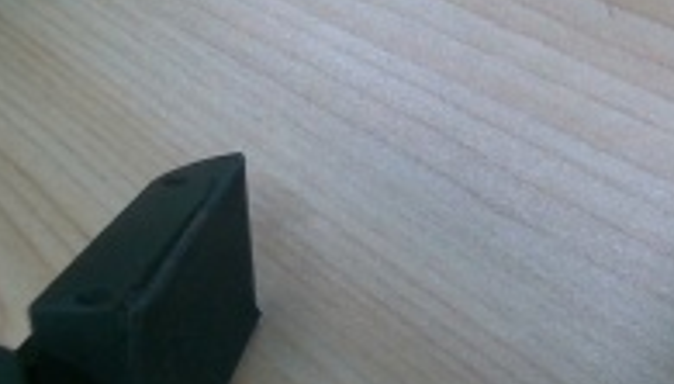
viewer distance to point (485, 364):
10.0 cm.
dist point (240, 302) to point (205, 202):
1.7 cm.
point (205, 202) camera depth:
8.2 cm.
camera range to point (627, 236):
10.6 cm.
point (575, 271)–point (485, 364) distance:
1.9 cm.
